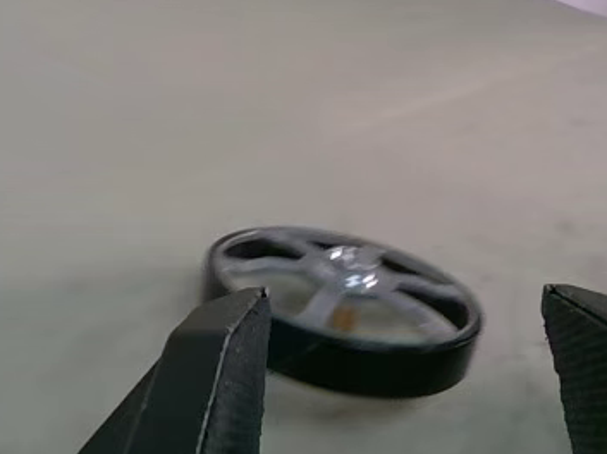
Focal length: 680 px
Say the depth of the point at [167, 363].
7.4 cm.

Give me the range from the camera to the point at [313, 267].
19.7 cm.

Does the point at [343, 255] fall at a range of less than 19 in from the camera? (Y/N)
Y.

